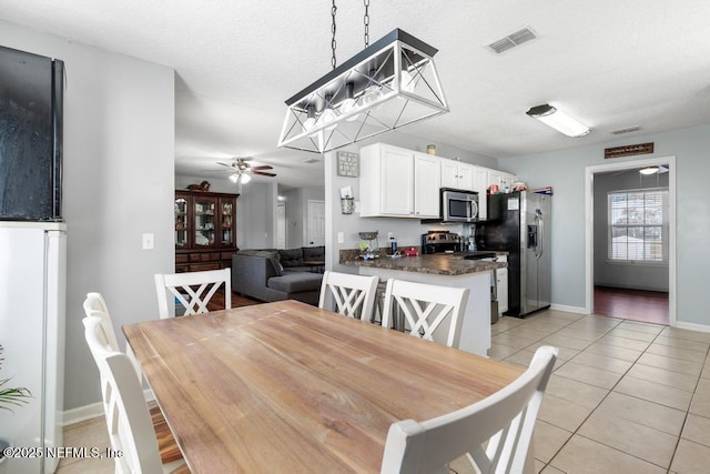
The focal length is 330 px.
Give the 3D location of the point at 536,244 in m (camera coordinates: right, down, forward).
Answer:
(2.63, 0.11, 4.83)

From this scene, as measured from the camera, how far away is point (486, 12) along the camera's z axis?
1921 mm

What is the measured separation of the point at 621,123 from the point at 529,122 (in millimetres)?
1099

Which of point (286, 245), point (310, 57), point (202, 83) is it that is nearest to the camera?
point (310, 57)

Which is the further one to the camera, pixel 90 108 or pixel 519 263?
pixel 519 263

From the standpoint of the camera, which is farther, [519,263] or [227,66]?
[519,263]

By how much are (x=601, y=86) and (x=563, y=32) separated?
113 cm

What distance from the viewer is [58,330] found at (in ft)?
5.66

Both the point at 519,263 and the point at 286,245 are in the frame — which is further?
the point at 286,245

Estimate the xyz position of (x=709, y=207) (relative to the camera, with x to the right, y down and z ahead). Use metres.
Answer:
(4.18, -0.35, 3.94)

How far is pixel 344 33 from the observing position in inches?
81.9

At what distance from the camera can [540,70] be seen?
2.63m

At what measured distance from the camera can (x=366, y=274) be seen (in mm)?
3445

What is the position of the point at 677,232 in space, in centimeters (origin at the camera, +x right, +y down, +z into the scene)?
(400, -6, 414)

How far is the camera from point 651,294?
6.39 m

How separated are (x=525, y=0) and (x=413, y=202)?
2258 millimetres

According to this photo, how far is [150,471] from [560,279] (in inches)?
225

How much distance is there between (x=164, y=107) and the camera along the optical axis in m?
2.48

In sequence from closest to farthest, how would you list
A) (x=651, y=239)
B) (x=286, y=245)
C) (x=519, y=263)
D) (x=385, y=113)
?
(x=385, y=113), (x=519, y=263), (x=651, y=239), (x=286, y=245)

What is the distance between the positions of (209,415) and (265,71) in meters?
2.48

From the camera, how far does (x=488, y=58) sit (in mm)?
2432

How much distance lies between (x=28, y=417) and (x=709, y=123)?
6.58m

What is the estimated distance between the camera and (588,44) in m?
2.26
